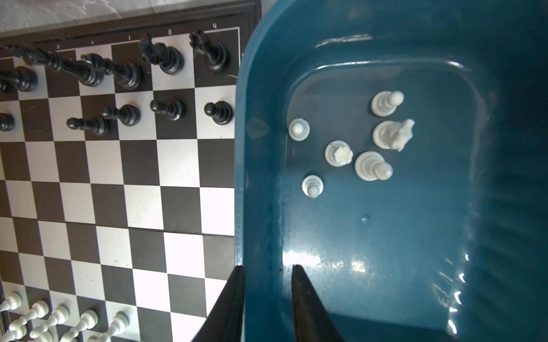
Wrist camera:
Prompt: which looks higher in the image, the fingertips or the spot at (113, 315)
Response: The fingertips.

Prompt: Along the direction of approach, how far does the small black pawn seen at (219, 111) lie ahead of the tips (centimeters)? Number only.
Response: 7

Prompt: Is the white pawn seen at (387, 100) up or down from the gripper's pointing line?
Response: up

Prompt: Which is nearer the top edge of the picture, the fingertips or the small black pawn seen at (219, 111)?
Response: The small black pawn seen at (219, 111).

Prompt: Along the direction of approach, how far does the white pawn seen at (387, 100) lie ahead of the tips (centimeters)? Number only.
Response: 6

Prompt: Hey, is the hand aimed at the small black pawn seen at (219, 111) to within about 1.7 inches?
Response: No.

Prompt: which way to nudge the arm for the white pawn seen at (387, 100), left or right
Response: right

